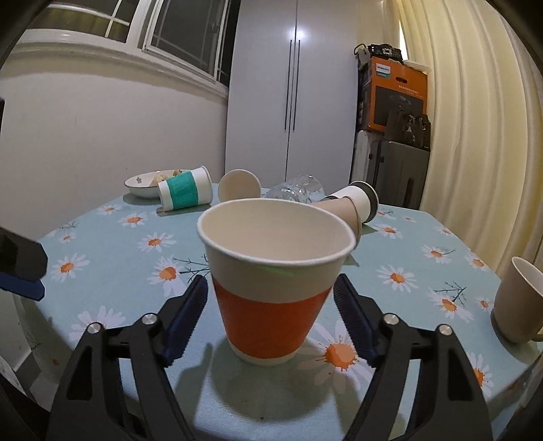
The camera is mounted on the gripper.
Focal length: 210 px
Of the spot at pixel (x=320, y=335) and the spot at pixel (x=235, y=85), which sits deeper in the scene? spot at pixel (x=235, y=85)
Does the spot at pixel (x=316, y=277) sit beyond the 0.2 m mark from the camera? no
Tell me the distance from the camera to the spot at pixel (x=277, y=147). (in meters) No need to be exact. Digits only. 1.53
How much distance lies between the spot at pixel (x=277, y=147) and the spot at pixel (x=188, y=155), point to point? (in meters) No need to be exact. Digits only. 0.69
